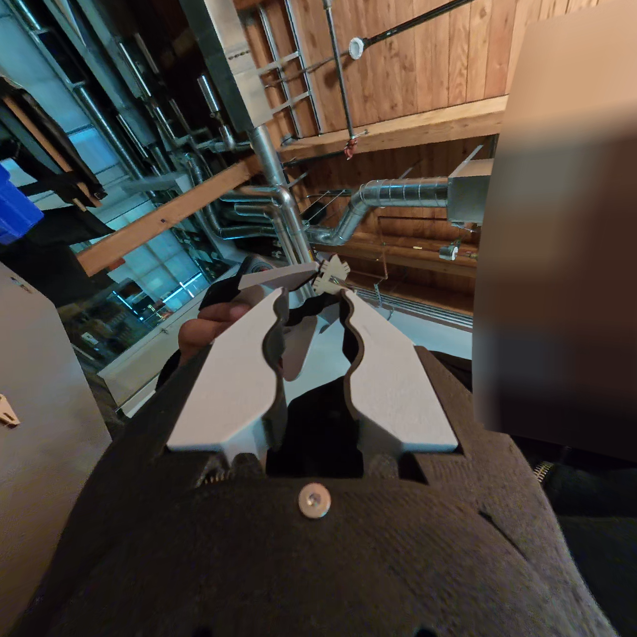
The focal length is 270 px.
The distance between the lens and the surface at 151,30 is 10.3 feet.
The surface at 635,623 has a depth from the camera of 0.4 feet.
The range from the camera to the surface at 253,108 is 7.9 feet.
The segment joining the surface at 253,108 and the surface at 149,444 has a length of 10.0 feet.
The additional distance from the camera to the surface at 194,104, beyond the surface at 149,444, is 11.3 feet.
